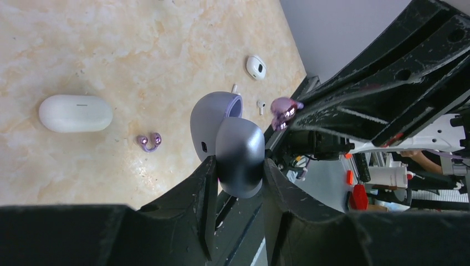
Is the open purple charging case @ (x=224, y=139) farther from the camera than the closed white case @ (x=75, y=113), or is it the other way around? the closed white case
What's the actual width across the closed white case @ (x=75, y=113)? 3.9 cm
